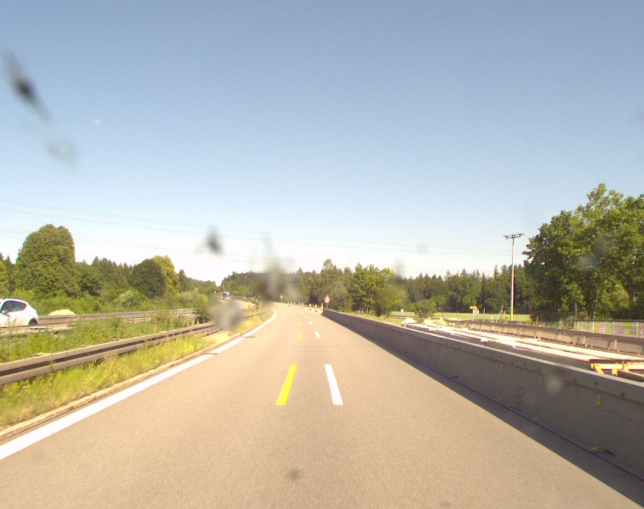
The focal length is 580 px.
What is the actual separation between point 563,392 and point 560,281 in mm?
66587

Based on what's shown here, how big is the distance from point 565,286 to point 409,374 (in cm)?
5628

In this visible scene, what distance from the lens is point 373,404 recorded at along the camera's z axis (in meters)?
8.66

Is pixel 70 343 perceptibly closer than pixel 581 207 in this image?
Yes

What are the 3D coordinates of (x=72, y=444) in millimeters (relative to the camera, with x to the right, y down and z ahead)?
(-2856, 2135, 6321)

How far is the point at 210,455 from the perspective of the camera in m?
5.72

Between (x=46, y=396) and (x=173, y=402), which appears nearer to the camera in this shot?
(x=46, y=396)

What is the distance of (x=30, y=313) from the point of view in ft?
66.1

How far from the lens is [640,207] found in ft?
173

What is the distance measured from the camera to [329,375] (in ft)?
40.8

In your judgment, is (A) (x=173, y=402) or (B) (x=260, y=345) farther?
(B) (x=260, y=345)

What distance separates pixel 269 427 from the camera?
23.1 ft

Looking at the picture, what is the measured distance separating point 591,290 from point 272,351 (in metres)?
54.9

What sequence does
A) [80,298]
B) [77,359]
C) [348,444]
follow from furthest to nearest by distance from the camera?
1. [80,298]
2. [77,359]
3. [348,444]

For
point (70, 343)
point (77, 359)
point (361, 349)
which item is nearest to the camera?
point (77, 359)

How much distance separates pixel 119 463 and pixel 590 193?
65670 millimetres

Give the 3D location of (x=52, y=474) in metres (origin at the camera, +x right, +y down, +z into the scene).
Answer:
(-2.53, 2.03, 5.16)

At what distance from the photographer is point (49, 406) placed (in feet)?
26.2

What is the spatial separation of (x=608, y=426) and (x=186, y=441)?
4422 millimetres

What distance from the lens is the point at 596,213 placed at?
60.2 m

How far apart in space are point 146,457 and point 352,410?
3344 millimetres

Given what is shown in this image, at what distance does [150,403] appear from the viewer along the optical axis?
8.85m

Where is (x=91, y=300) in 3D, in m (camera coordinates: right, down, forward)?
(-21.33, 4.25, 52.18)
